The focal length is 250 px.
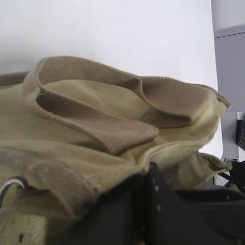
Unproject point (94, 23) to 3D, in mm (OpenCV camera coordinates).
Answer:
(-39, -138, 349)

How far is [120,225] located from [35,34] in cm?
26.9

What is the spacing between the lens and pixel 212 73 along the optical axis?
67.0 cm

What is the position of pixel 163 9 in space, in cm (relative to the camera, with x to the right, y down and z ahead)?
(7.9, -22.0, 48.1)

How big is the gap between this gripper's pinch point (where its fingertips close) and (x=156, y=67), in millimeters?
375

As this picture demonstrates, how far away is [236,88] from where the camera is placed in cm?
120.1

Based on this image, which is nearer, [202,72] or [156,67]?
[156,67]

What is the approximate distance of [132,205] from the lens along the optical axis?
8.8 cm

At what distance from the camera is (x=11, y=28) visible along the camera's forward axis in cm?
26.6

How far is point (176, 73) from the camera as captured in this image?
1.714 feet

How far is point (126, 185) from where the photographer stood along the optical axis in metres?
0.093

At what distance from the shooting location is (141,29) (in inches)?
16.95

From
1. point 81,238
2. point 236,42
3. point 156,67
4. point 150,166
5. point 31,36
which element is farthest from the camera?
point 236,42

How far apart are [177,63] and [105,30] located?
211mm

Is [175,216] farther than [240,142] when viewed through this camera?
No

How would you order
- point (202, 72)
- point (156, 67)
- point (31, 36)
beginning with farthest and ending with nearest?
point (202, 72)
point (156, 67)
point (31, 36)

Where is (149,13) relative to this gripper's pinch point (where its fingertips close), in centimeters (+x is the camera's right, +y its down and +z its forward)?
(4.1, -22.9, 32.8)

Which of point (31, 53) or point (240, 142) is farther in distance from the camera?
point (240, 142)

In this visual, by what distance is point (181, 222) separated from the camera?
0.072m

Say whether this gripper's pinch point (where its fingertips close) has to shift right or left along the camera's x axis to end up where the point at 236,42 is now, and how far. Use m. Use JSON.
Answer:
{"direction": "right", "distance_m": 0.534}

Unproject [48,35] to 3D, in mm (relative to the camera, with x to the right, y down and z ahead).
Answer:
(-86, -102, 297)

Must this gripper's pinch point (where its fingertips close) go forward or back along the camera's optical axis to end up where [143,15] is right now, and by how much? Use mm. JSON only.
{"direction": "forward", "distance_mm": 313}

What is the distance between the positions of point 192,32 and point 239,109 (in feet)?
2.548

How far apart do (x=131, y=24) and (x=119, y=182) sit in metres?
0.368

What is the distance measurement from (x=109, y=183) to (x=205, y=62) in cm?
61.9

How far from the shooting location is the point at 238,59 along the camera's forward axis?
3.832 ft

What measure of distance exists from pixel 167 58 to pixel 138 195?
43.2 cm
